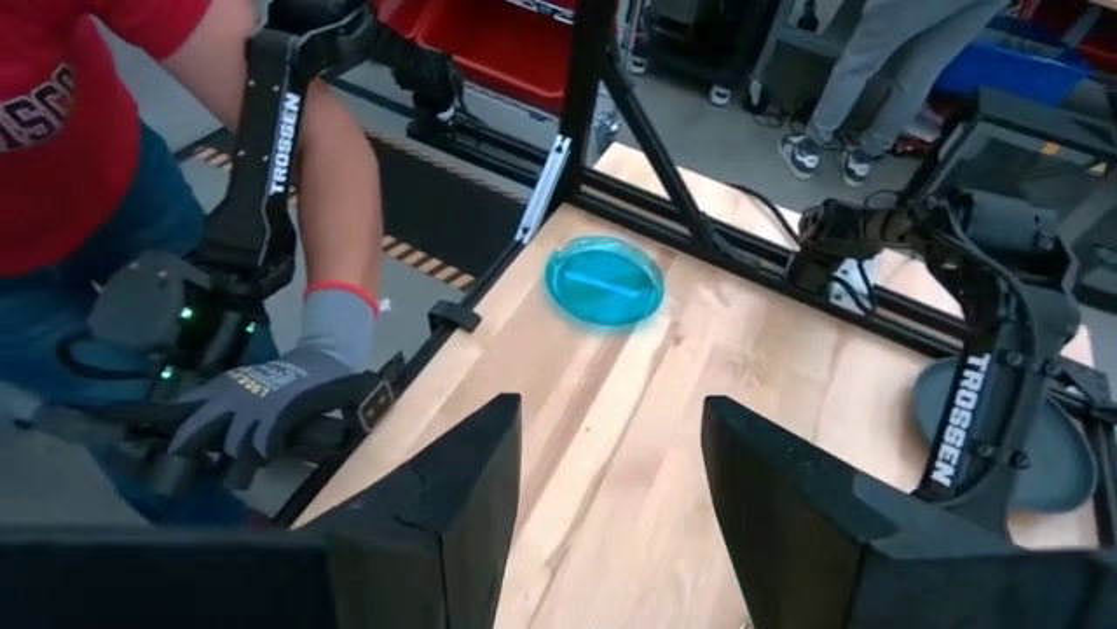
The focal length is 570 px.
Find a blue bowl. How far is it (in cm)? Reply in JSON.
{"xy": [603, 273], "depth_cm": 76.5}
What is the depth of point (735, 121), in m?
2.650
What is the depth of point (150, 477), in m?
0.357
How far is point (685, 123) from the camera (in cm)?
258.7
